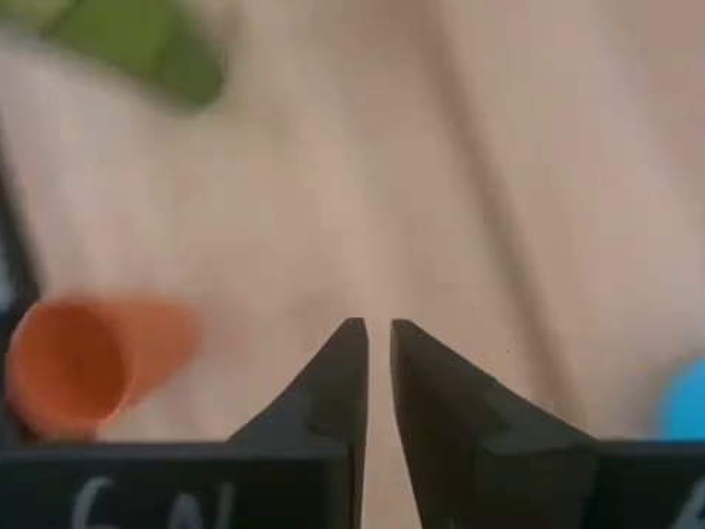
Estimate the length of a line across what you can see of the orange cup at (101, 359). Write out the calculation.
Physical size ≈ 7.0 cm
Endpoints: (100, 298), (103, 424)
Size in the image = sqrt((103 - 100)^2 + (424 - 298)^2) = 126 px
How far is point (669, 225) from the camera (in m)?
0.273
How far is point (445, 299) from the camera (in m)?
0.317
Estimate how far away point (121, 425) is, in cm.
36.2
